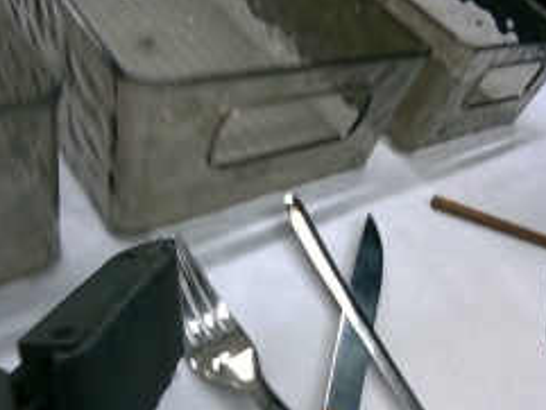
The fork located at [225, 352] sits 17.8 cm from the camera.
Seen from the camera, point [279, 3] lies at a depth of 31.6 cm.
The picture puts point [497, 7] at a depth of 37.6 cm.
Given point [445, 408] and the knife located at [363, 268], the farther one from the lens is the knife located at [363, 268].
Measured from the camera, the closer of point [277, 291] and point [207, 28] is point [277, 291].
